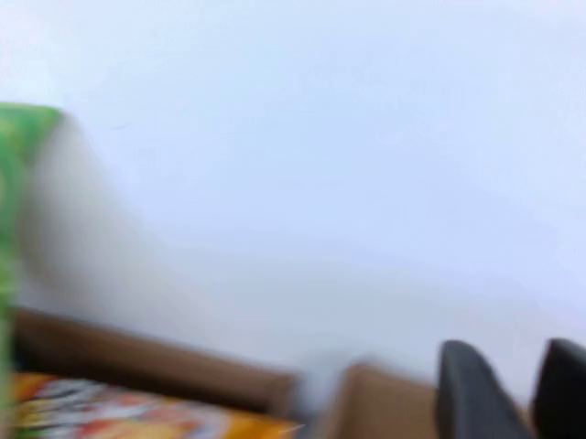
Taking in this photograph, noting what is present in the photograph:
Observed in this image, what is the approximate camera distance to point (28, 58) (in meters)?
0.408

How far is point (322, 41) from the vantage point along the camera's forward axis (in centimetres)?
34.9

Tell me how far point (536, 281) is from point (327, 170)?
0.545 ft

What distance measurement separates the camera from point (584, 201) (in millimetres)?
357

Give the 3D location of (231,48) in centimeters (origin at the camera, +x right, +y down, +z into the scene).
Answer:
(-4.0, -12.0, 36.7)

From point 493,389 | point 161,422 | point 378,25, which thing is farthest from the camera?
point 161,422

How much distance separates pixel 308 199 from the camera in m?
0.407

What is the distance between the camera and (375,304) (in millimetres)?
439

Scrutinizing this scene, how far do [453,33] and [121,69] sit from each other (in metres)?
0.225

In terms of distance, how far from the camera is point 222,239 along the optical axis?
446 mm

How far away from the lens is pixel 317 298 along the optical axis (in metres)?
0.451

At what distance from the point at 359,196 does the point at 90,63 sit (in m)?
0.213

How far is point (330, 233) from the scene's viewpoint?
1.369 ft

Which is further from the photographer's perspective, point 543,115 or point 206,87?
point 206,87

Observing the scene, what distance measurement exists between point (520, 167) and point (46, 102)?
1.121 ft

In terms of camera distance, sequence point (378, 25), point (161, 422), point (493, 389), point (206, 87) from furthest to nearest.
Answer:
point (161, 422) → point (206, 87) → point (378, 25) → point (493, 389)

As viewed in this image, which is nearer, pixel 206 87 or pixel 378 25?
pixel 378 25

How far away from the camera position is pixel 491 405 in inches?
3.48

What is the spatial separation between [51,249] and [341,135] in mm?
287

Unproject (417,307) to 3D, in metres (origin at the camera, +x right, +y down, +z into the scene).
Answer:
(0.098, 0.059, 0.430)

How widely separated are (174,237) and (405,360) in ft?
0.706

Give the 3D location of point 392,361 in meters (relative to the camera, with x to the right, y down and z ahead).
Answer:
(0.084, 0.108, 0.462)
